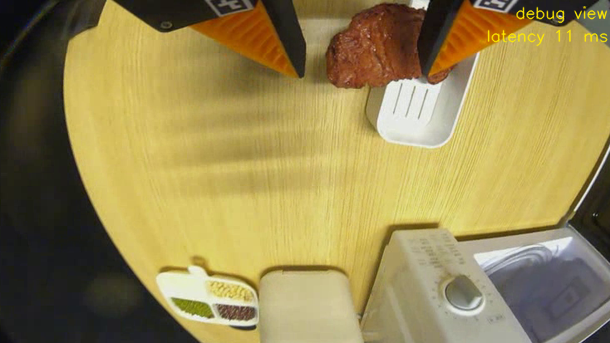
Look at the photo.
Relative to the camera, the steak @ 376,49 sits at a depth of 0.15m.
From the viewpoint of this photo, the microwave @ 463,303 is 0.19m away.
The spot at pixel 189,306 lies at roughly 0.37m from the camera.
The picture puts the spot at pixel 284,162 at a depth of 0.27m.
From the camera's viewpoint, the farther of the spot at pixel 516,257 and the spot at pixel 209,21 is the spot at pixel 516,257.
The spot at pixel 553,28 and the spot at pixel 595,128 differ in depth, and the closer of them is the spot at pixel 553,28.
